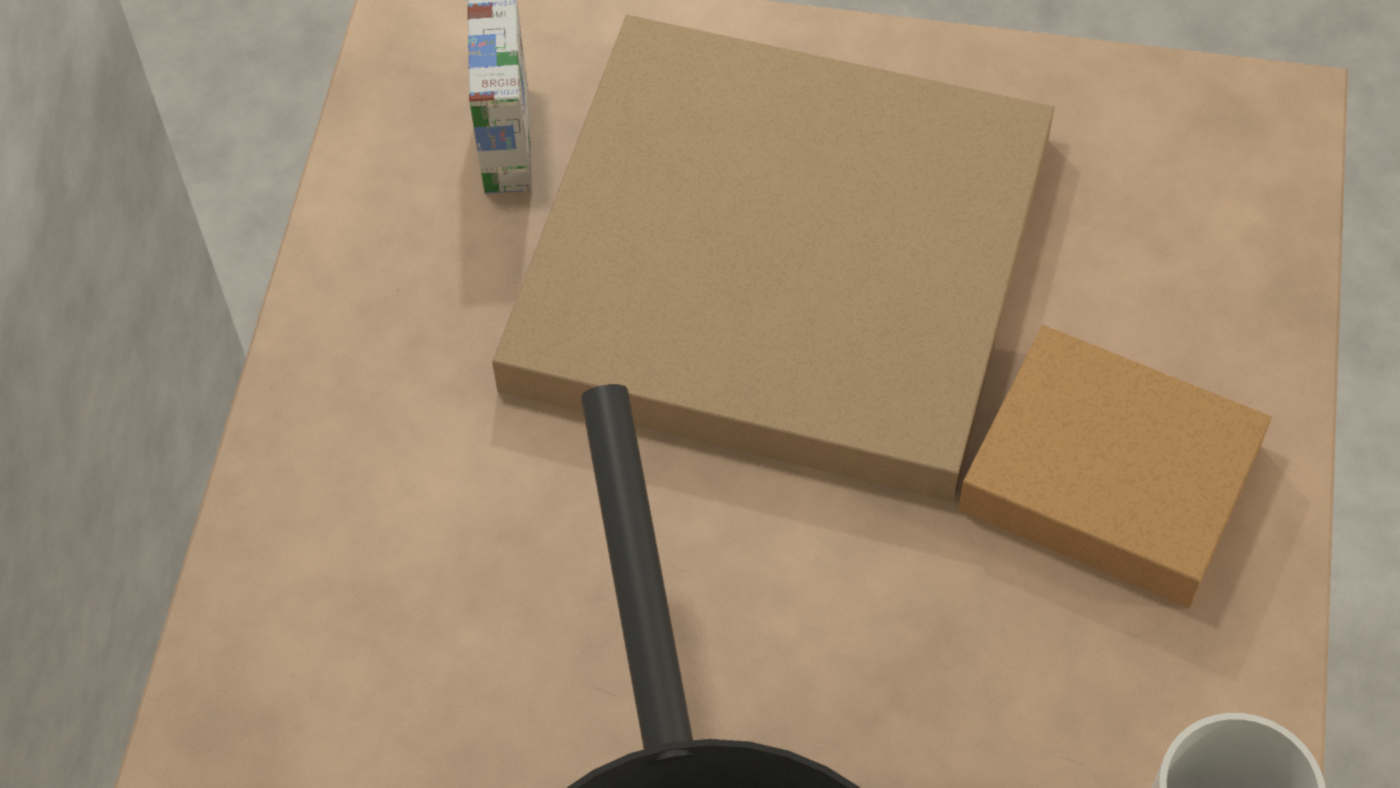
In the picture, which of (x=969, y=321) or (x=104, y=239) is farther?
(x=104, y=239)

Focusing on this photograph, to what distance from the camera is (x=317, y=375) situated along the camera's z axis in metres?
1.240

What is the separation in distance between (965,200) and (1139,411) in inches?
6.01

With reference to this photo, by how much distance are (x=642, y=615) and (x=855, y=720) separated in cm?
15.9

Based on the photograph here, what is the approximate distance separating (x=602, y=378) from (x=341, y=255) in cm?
17.8

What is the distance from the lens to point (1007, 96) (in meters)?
1.286

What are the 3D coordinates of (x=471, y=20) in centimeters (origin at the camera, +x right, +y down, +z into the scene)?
(-12.1, -19.8, 125.1)

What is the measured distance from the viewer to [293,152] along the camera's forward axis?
223.0 centimetres

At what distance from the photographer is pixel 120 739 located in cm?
168.0

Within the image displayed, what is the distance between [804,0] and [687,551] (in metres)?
1.225

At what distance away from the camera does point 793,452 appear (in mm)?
1198

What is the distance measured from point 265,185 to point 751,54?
1007mm

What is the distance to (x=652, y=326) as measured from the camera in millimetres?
1215

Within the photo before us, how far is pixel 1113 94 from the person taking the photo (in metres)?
1.324

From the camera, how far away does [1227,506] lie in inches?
45.55

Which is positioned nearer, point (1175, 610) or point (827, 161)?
point (1175, 610)

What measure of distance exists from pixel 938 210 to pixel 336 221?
0.328 m

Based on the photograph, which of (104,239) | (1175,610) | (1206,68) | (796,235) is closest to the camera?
(1175,610)

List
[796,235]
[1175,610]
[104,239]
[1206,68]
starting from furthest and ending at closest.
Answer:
[104,239]
[1206,68]
[796,235]
[1175,610]

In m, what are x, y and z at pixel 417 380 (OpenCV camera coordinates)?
(-0.148, -0.007, 1.238)

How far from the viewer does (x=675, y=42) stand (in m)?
1.308

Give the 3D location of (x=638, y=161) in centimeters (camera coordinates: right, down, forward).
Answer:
(-3.3, -12.5, 126.8)
